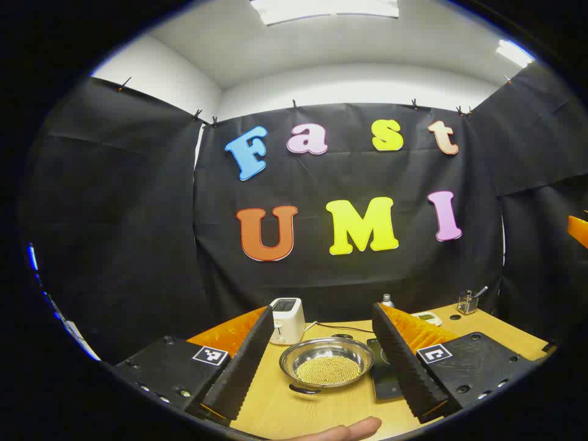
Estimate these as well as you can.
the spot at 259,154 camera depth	40.2 inches
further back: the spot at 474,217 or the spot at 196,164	The spot at 196,164
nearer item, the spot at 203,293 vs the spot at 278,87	The spot at 203,293
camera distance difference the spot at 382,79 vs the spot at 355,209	9.0 inches
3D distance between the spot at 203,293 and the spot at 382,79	85.7 inches
